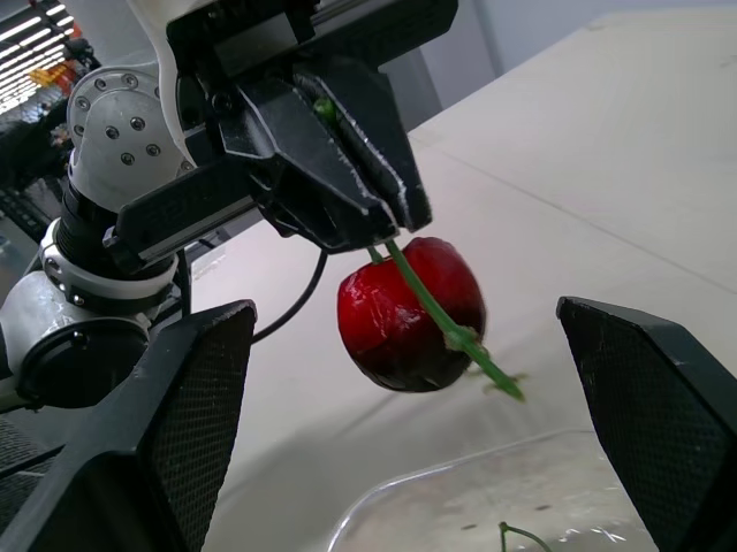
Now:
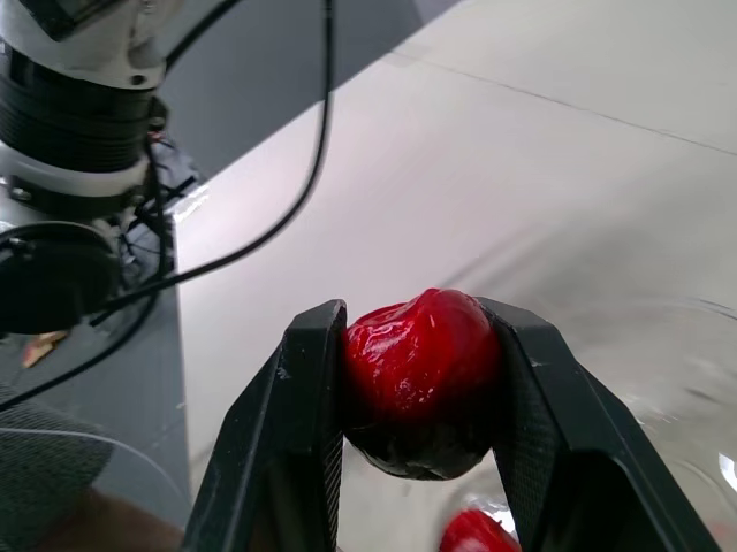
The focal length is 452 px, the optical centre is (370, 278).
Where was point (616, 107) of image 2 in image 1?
[605, 218]
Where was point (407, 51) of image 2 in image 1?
[421, 136]
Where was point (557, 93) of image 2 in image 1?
[554, 197]
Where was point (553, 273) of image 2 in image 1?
[538, 374]
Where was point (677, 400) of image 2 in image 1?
hidden
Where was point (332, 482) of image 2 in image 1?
on the gripper
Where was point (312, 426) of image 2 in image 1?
on the gripper
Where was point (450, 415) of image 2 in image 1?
on the gripper
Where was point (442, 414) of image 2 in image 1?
on the gripper
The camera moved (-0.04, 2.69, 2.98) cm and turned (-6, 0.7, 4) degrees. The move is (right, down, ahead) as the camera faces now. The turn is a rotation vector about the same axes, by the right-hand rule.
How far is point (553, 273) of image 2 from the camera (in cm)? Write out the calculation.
Match in image 1: (538, 374)
Lens distortion: small
Without the rotation = (538, 374) rotated by (6, -0.7, -4) degrees = (534, 314)
Shift in y = 314 - 273 = 41 px
Pixels from centre = 314 - 278 = 36 px
Depth = (focal length × move down - pixels from centre × move ahead) / shift = (452 × 2.69 - 36 × 2.98) / 41 = (1215.88 - 107.28) / 41 = 1108.6 / 41 = 27.0 cm
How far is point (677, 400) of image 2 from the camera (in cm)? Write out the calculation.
Match in image 1: hidden, so can't triangulate
Estimated depth ≈ 18.3 cm
